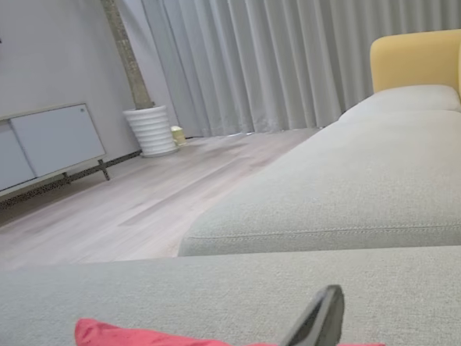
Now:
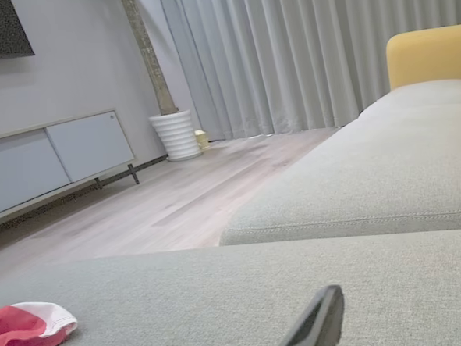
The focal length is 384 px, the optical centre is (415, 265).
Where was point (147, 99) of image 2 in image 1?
[122, 92]
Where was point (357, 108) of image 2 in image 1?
[339, 109]
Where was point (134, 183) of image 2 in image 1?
[104, 179]
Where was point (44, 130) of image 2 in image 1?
[8, 121]
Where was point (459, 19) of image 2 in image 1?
[444, 22]
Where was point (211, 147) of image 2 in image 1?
[188, 144]
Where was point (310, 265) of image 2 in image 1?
[263, 285]
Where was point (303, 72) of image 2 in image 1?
[285, 71]
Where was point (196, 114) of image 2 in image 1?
[173, 109]
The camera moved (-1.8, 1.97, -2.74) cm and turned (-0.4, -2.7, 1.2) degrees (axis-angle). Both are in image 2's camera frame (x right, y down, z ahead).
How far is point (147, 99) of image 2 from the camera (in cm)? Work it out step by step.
Match in image 1: (122, 92)
Lens distortion: too large to triangulate
Estimated depth: about 311.0 cm
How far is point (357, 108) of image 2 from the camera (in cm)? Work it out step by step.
Match in image 1: (339, 109)
Lens distortion: small
Without the rotation = (339, 109) rotated by (0.4, 2.7, -1.2) degrees = (354, 109)
Parallax in x = 354 - 357 = -3 px, too small to triangulate
Estimated depth: about 370.6 cm
